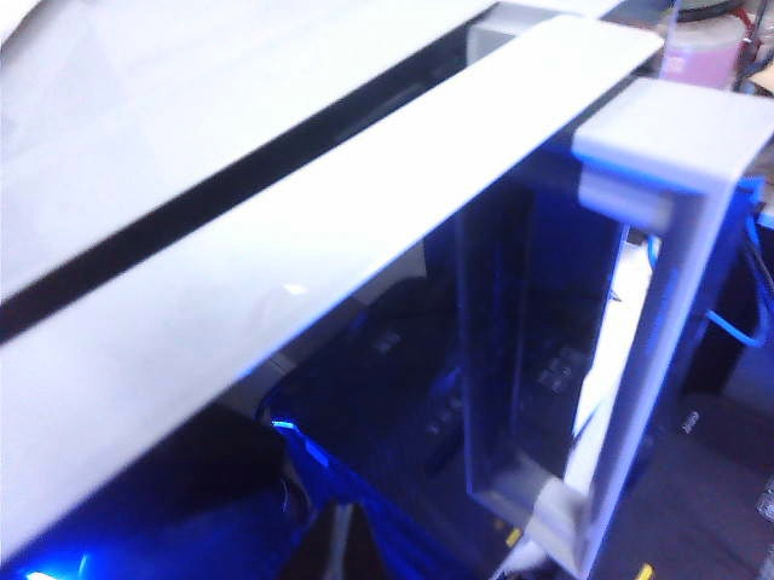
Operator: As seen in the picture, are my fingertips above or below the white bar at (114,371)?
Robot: Below.
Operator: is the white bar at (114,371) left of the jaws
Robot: Yes.
